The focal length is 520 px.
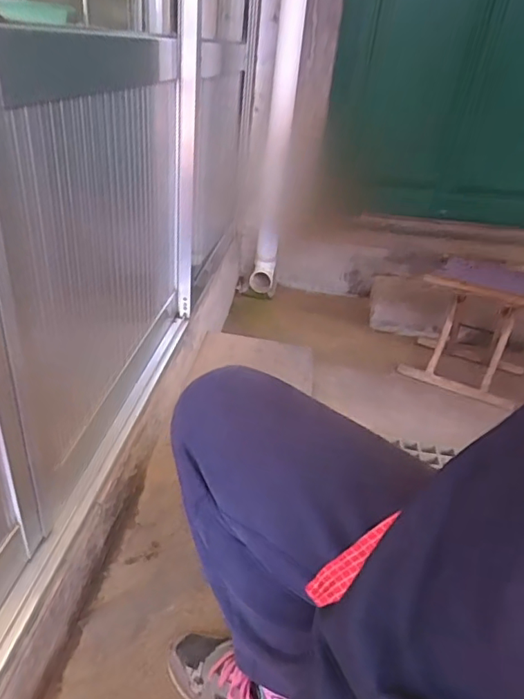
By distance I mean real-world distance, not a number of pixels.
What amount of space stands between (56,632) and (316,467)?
449mm

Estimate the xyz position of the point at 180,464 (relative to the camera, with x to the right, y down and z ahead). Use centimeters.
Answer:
(-6.9, 9.7, 43.1)

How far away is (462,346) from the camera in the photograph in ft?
5.48

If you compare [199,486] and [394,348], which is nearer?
[199,486]

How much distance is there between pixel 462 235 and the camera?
77.47 inches

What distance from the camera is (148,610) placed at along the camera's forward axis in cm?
70.0

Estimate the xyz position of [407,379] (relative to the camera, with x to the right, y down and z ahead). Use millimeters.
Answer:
(393, 87, 1499)

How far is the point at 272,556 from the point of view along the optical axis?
41.3cm

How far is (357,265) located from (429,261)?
0.780 ft

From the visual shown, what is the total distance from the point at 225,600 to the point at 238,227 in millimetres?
1560

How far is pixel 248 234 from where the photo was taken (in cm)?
190.2

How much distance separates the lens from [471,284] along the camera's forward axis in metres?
1.40

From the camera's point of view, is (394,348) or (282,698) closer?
(282,698)

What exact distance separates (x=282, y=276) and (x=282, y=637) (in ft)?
5.24

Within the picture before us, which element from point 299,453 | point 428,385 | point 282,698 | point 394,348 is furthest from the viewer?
point 394,348

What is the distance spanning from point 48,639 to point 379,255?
65.27 inches

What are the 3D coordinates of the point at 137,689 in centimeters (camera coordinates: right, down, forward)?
(-15.2, 41.7, 59.6)

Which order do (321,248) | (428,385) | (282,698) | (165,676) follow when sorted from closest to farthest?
(282,698)
(165,676)
(428,385)
(321,248)

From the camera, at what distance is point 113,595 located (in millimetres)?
708

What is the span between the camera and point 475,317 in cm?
155.5

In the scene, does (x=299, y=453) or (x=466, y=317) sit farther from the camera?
(x=466, y=317)

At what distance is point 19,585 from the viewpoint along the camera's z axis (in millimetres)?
598

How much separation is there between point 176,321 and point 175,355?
12.2 cm
